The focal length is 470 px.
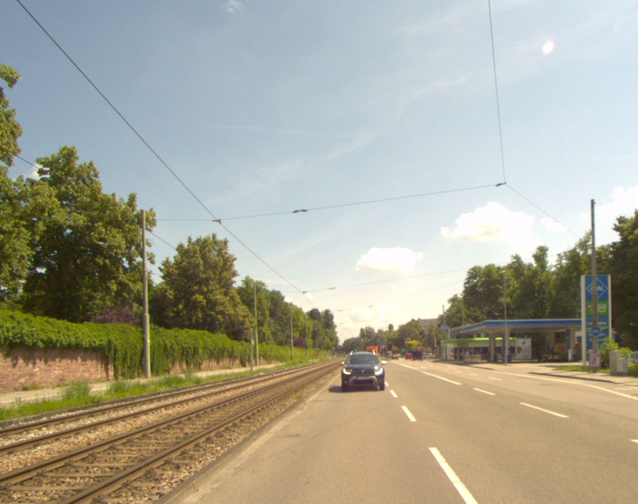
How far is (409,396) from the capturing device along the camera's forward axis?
651 inches

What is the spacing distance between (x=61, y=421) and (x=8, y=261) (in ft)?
39.0

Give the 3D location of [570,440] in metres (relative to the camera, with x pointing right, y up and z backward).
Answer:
(4.48, -3.28, -7.49)

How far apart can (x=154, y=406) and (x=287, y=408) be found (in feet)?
17.8

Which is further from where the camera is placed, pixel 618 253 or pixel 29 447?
pixel 618 253

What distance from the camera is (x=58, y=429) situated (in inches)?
464

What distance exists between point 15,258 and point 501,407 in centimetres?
2276

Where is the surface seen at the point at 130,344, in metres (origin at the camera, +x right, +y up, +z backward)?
(-10.75, -5.54, -28.29)

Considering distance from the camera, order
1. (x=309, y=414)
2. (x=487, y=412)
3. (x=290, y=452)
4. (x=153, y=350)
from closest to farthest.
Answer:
1. (x=290, y=452)
2. (x=487, y=412)
3. (x=309, y=414)
4. (x=153, y=350)

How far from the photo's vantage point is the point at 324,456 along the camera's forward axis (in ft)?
23.6

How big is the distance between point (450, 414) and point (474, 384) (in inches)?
445

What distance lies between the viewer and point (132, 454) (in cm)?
852

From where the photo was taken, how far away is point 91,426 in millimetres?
12209

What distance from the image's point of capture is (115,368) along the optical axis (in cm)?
2699

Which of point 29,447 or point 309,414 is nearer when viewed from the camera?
point 29,447

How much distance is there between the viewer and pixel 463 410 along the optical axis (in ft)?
39.3

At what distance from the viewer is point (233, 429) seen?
34.7 ft

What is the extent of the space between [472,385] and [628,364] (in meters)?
15.8

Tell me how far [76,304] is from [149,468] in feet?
87.8

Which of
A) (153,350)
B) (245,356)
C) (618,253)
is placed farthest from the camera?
(245,356)

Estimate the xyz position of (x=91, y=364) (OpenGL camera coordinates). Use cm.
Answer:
(-1151, -589, -2501)

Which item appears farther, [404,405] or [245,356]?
[245,356]

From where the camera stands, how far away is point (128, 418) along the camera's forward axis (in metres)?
13.6
